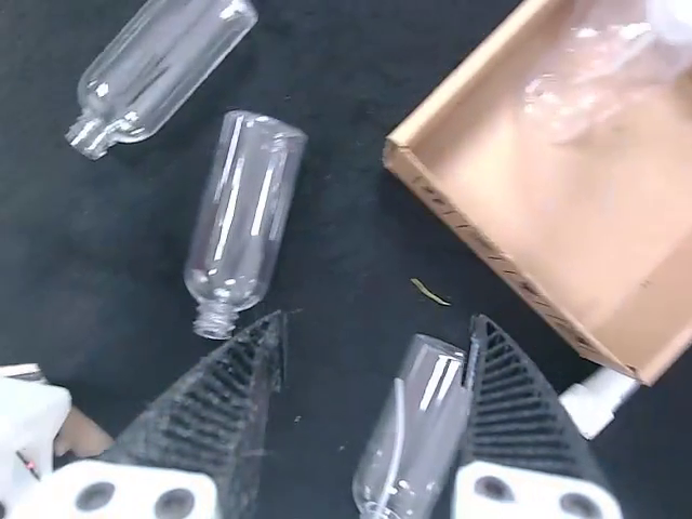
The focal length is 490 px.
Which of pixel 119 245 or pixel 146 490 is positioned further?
pixel 119 245

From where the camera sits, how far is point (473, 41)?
263mm

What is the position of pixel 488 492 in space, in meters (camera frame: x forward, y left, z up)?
(0.077, -0.023, -0.037)

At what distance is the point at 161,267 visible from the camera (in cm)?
27.3

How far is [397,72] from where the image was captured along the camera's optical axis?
0.27m

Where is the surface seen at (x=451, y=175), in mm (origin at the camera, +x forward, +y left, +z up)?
(265, -60, 42)

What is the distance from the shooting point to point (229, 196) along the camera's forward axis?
23.5 centimetres

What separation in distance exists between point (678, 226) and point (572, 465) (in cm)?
23.5

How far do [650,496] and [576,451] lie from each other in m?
0.25

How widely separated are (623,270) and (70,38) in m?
0.33

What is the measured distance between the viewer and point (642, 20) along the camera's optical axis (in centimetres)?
24.1

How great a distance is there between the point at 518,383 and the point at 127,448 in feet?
0.25

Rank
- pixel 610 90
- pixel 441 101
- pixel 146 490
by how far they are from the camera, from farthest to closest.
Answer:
pixel 610 90 > pixel 441 101 > pixel 146 490

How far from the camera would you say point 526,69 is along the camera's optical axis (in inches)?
10.34

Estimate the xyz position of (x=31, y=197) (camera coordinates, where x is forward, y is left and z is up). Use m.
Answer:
(0.274, 0.171, 0.032)

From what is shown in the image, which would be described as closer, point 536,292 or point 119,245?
point 536,292

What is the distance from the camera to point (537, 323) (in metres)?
0.27

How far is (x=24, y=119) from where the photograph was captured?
0.27 m

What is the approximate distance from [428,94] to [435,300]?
4.38 inches

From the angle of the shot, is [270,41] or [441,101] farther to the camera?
[270,41]

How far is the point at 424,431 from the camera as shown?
240 mm

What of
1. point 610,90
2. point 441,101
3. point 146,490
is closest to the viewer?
point 146,490

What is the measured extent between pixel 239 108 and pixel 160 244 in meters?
0.09
